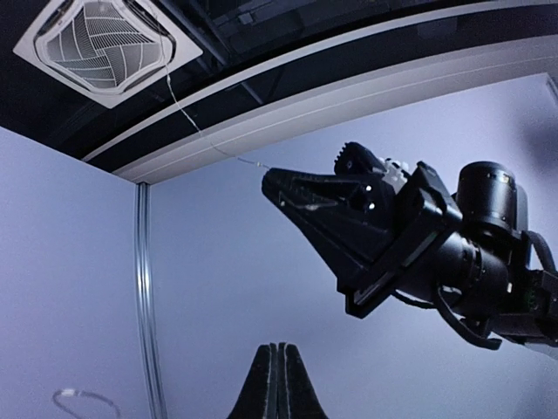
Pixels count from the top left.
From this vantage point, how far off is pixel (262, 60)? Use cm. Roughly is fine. ~165 cm
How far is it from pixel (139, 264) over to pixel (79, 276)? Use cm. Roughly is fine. ~18 cm
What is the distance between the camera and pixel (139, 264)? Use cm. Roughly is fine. ~70 cm
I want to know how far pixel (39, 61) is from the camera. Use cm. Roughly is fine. ~120 cm
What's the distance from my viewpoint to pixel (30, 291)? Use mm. ~420 mm
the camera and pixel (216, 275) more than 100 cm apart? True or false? false
